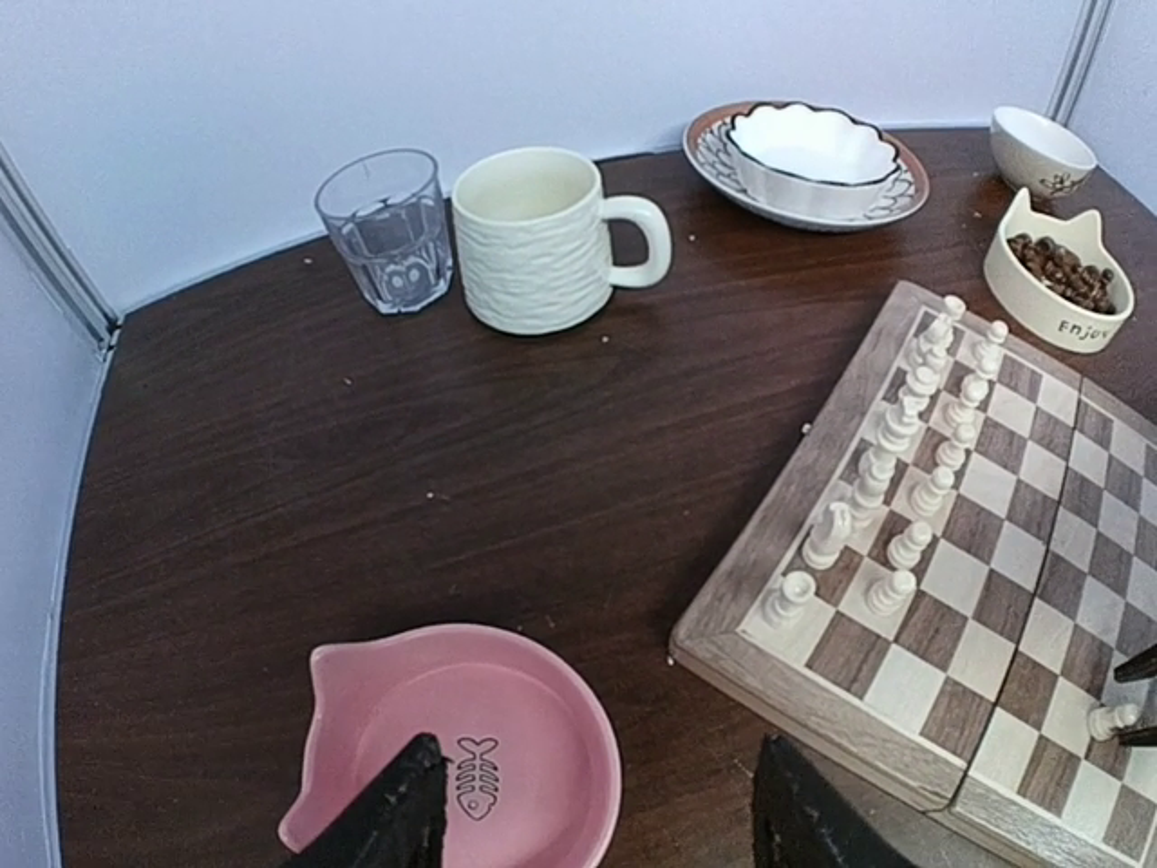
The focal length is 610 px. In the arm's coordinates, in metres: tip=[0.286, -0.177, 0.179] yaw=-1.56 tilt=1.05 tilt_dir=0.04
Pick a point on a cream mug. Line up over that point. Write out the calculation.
Cream mug: pixel (545, 254)
Going straight down, the gripper lands at: (618, 803)
Gap right in the picture ≈ -0.036 m
Gap up in the picture ≈ 0.271 m
Picture right, in the arm's axes = (cos(yaw), sin(yaw)) = (cos(-1.56), sin(-1.56)) = (0.011, -1.000)
Picture up, in the arm's axes = (-sin(yaw), cos(yaw)) = (1.000, 0.011)
Move = gap right * picture right + gap up * picture up = -0.036 * (0.011, -1.000) + 0.271 * (1.000, 0.011) = (0.271, 0.039) m
Goal = tip + move = (0.286, -0.177) + (0.271, 0.039) = (0.557, -0.138) m
Distance to move = sqrt(0.271^2 + 0.039^2) = 0.274 m
Lined up already (within 0.02 m)? 0.274 >= 0.02, so no
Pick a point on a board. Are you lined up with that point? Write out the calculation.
Board: pixel (913, 697)
Going straight down, the gripper lands at: (618, 803)
Gap right in the picture ≈ 0.126 m
Gap up in the picture ≈ 0.035 m
Picture right, in the arm's axes = (cos(yaw), sin(yaw)) = (cos(-1.56), sin(-1.56)) = (0.011, -1.000)
Picture up, in the arm's axes = (-sin(yaw), cos(yaw)) = (1.000, 0.011)
Move = gap right * picture right + gap up * picture up = 0.126 * (0.011, -1.000) + 0.035 * (1.000, 0.011) = (0.036, -0.126) m
Goal = tip + move = (0.286, -0.177) + (0.036, -0.126) = (0.322, -0.303) m
Distance to move = sqrt(0.036^2 + (-0.126)^2) = 0.131 m
Lined up (within 0.02 m)? 0.131 >= 0.02, so no
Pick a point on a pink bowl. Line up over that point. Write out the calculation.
Pink bowl: pixel (519, 724)
Going straight down, the gripper lands at: (618, 803)
Gap right in the picture ≈ -0.043 m
Gap up in the picture ≈ 0.035 m
Picture right, in the arm's axes = (cos(yaw), sin(yaw)) = (cos(-1.56), sin(-1.56)) = (0.011, -1.000)
Picture up, in the arm's axes = (-sin(yaw), cos(yaw)) = (1.000, 0.011)
Move = gap right * picture right + gap up * picture up = -0.043 * (0.011, -1.000) + 0.035 * (1.000, 0.011) = (0.035, 0.043) m
Goal = tip + move = (0.286, -0.177) + (0.035, 0.043) = (0.321, -0.134) m
Distance to move = sqrt(0.035^2 + 0.043^2) = 0.055 m
Lined up already (within 0.02 m)? 0.055 >= 0.02, so no
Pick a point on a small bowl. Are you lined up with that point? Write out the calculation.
Small bowl: pixel (1071, 326)
Going straight down, the gripper lands at: (618, 803)
Gap right in the picture ≈ 0.333 m
Gap up in the picture ≈ 0.262 m
Picture right, in the arm's axes = (cos(yaw), sin(yaw)) = (cos(-1.56), sin(-1.56)) = (0.011, -1.000)
Picture up, in the arm's axes = (-sin(yaw), cos(yaw)) = (1.000, 0.011)
Move = gap right * picture right + gap up * picture up = 0.333 * (0.011, -1.000) + 0.262 * (1.000, 0.011) = (0.266, -0.330) m
Goal = tip + move = (0.286, -0.177) + (0.266, -0.330) = (0.552, -0.507) m
Distance to move = sqrt(0.266^2 + (-0.330)^2) = 0.424 m
Lined up (within 0.02 m)? 0.424 >= 0.02, so no
